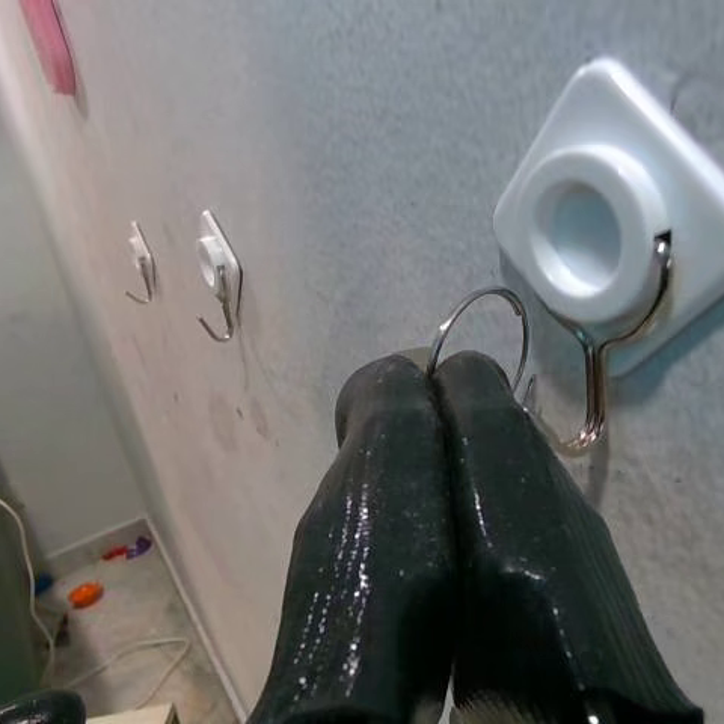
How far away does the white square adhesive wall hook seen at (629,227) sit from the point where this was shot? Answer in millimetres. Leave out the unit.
91
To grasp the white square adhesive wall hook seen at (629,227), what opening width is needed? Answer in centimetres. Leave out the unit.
4.1
